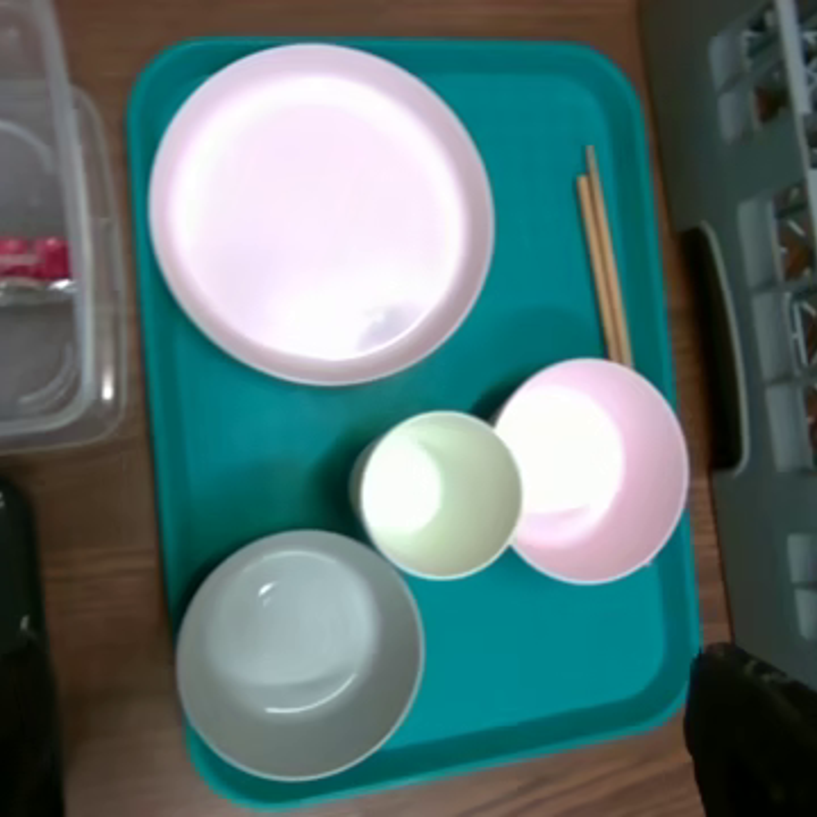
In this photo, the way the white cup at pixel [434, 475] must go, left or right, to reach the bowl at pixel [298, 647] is left.
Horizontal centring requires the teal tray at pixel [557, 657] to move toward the left.
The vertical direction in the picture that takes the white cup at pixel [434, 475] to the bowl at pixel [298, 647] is down.
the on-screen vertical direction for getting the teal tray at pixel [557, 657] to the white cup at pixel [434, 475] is up
